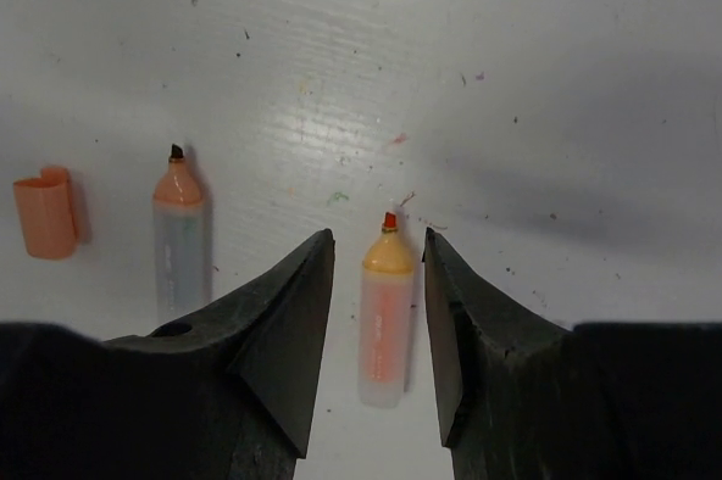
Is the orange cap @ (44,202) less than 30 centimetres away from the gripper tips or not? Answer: yes
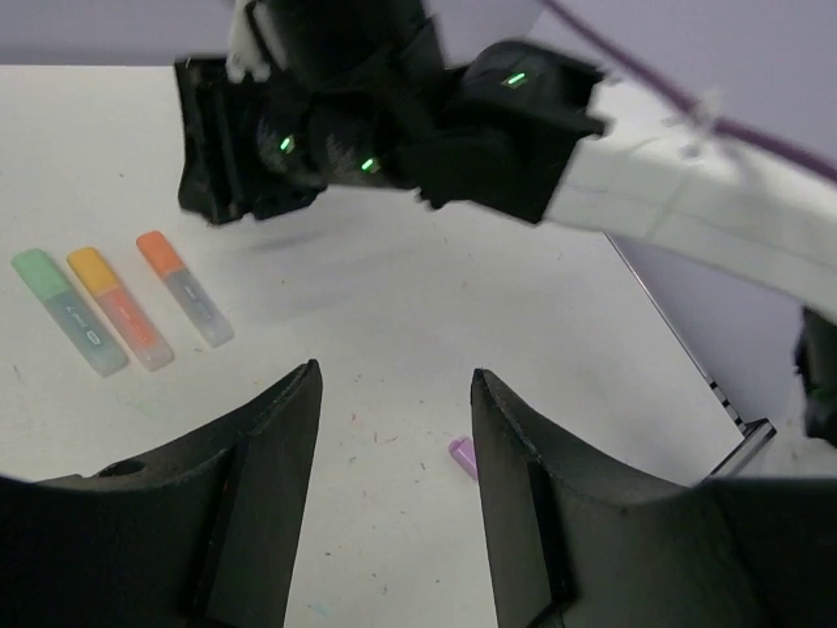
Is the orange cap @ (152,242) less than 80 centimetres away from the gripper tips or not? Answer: yes
